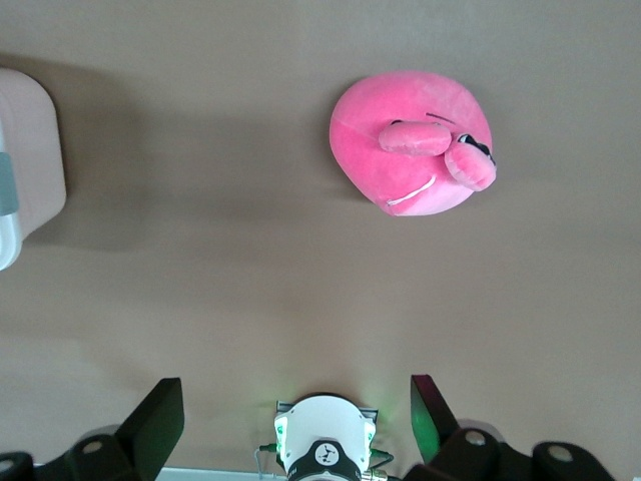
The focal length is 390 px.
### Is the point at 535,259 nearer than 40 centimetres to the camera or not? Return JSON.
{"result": false}

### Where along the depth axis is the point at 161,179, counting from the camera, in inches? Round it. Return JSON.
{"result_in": 21}

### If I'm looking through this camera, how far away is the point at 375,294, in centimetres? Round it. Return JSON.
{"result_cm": 62}

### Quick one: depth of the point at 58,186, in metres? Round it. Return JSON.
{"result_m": 0.51}

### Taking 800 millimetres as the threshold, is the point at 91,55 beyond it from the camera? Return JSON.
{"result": false}

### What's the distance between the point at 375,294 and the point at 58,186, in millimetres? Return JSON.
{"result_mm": 475}

